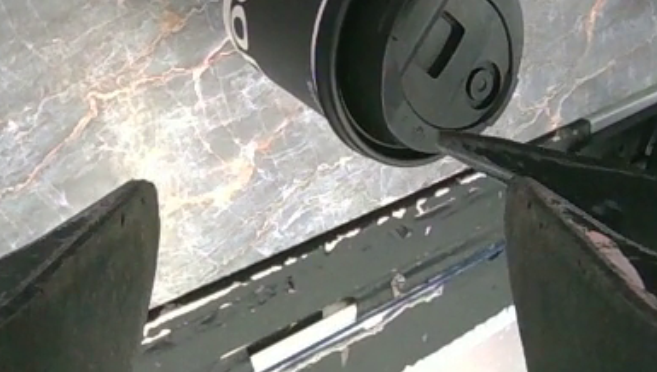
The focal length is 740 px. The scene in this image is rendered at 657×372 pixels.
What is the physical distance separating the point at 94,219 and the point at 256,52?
0.624ft

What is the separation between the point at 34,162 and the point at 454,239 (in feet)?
0.87

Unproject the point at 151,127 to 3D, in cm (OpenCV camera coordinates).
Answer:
(-8.0, -2.7, 33.2)

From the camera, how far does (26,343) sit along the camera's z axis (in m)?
0.09

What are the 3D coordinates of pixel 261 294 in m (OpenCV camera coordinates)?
(-0.035, 0.057, 0.402)

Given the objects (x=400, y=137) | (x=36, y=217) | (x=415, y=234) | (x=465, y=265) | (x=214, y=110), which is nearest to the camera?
(x=400, y=137)

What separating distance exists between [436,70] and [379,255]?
20.5 cm

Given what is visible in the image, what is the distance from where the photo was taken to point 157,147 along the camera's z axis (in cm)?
33.8

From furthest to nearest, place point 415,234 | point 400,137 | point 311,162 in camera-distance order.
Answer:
point 415,234
point 311,162
point 400,137

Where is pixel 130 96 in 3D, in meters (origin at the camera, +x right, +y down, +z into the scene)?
(-0.087, -0.040, 0.321)

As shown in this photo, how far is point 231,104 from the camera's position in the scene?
0.35 metres

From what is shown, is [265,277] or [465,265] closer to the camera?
[265,277]

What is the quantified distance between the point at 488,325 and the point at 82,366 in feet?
1.45

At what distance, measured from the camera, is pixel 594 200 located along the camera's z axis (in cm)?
16.5

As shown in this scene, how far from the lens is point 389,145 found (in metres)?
0.26

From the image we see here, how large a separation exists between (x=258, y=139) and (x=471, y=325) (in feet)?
0.74

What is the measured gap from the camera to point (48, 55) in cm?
29.6

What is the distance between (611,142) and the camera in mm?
526

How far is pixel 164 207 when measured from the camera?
1.149 ft

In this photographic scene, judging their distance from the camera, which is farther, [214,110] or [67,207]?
[214,110]

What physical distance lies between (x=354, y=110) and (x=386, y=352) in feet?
0.84

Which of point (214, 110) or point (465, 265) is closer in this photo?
point (214, 110)

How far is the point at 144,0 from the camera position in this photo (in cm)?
30.9
